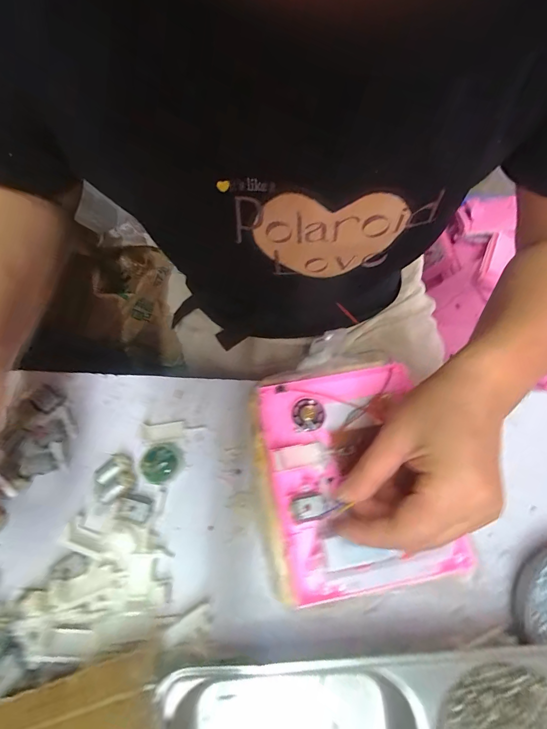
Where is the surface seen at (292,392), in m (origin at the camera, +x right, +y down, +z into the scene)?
(0.017, 0.025, 0.292)

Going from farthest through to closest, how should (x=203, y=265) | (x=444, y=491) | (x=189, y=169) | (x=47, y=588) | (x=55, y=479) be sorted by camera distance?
(x=203, y=265) > (x=189, y=169) > (x=55, y=479) > (x=47, y=588) > (x=444, y=491)

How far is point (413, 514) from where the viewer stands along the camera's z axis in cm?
18.2

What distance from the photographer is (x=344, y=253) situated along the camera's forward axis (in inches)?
9.99

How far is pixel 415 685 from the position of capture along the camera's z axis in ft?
0.710

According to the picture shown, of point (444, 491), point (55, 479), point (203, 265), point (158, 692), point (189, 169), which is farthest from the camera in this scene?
point (203, 265)

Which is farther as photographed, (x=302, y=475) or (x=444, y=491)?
(x=302, y=475)

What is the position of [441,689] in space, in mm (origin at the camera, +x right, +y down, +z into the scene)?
(109, 210, 216)

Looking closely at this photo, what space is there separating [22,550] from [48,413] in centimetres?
11.0

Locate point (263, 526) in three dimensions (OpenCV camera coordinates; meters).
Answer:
(-0.008, 0.126, 0.260)

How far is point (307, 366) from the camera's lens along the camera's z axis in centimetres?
31.2

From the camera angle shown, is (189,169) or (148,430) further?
(189,169)

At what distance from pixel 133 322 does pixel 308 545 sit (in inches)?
33.02

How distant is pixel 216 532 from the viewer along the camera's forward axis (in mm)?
285

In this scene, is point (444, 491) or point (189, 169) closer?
point (444, 491)

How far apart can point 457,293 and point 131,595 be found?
76.0cm

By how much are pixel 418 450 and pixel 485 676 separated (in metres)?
0.171

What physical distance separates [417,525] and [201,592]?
0.186 metres

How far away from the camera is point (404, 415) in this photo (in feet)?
0.705

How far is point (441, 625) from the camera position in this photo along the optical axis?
26.1 cm

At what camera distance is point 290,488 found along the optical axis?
0.893 ft

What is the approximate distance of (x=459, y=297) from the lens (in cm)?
71.7

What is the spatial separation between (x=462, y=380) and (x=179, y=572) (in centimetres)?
26.0
